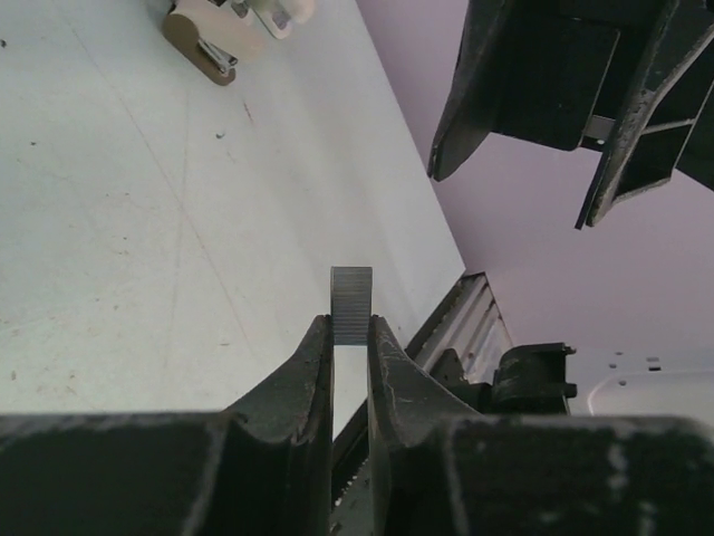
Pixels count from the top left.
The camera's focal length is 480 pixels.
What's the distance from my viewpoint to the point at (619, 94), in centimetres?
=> Around 19.3 centimetres
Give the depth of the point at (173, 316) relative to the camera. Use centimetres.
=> Around 29.2 centimetres
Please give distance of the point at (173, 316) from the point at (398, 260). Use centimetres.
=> Around 30.1 centimetres
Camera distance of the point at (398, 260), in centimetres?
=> Around 54.5 centimetres
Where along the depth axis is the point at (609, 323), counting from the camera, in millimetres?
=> Around 696 millimetres
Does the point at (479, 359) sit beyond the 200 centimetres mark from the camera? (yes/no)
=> No
